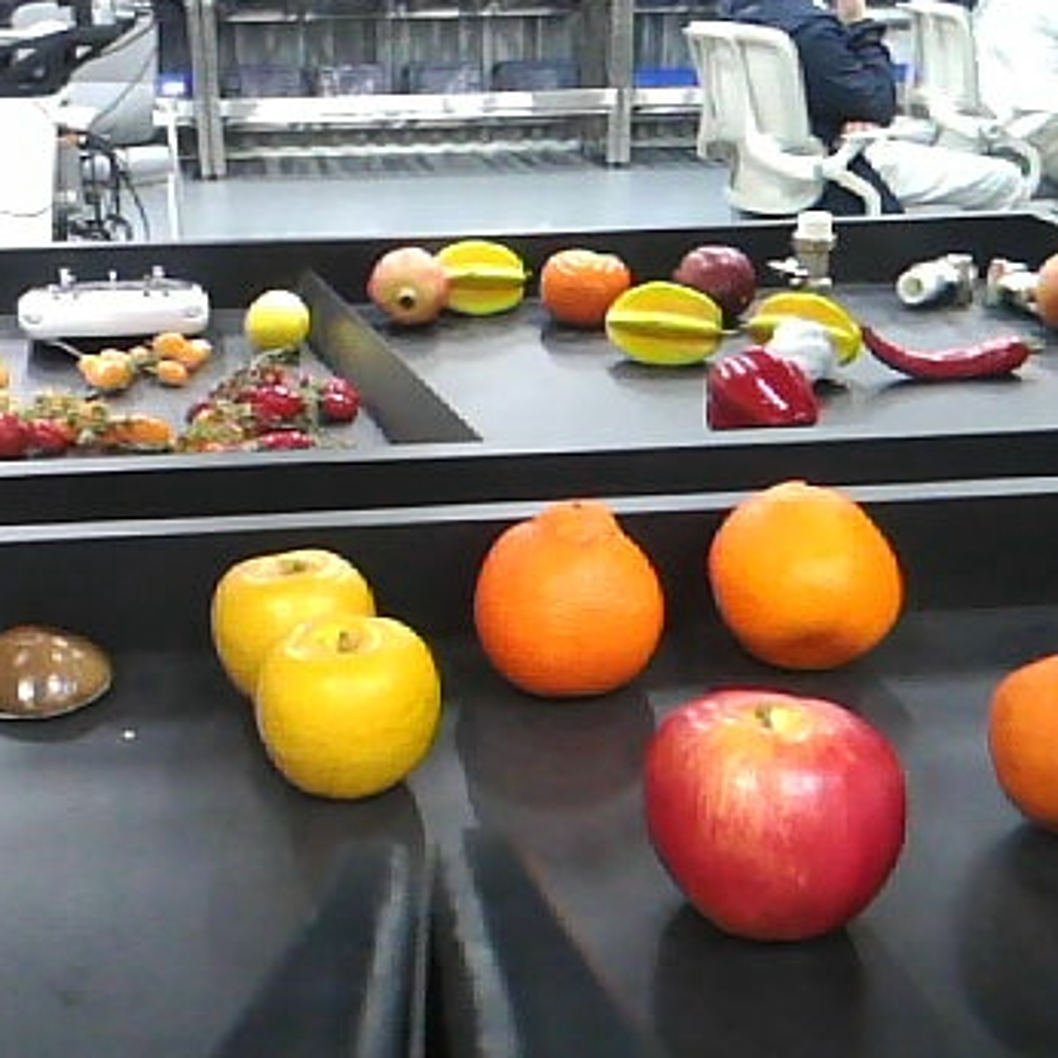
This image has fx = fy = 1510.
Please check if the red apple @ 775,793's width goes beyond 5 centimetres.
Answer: yep
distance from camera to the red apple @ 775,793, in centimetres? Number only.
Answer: 54.6
